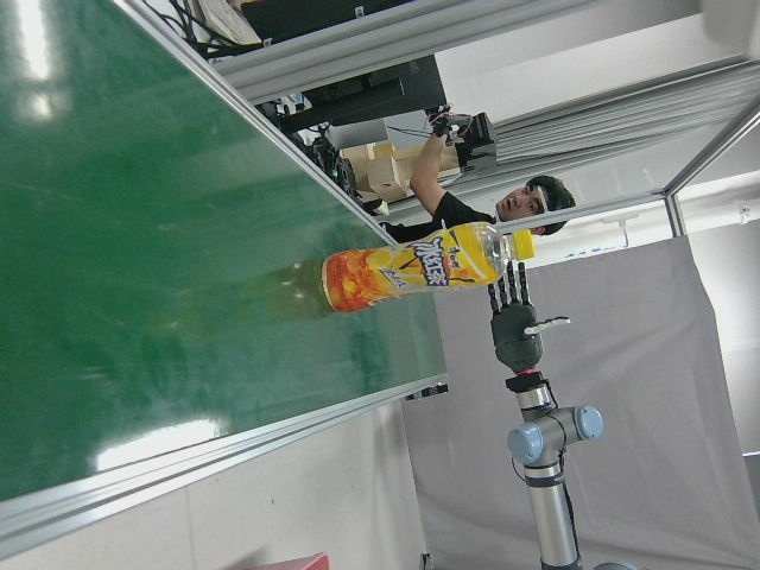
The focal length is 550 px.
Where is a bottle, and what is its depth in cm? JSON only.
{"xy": [468, 254], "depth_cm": 56.4}
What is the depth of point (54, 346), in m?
0.222
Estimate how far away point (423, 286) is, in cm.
58.8
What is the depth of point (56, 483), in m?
0.210
